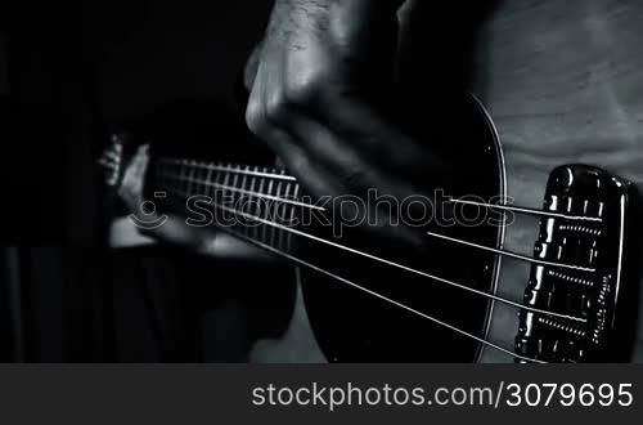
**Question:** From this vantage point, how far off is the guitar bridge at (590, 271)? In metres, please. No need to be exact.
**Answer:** around 0.37 m

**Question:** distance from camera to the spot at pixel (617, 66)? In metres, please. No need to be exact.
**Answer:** around 0.37 m

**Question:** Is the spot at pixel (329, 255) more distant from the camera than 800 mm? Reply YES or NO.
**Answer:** NO

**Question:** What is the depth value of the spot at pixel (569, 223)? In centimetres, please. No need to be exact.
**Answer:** around 38 cm

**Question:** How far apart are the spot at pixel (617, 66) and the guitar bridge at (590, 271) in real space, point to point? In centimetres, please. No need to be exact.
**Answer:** around 8 cm

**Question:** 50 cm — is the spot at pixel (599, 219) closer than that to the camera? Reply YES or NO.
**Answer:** YES

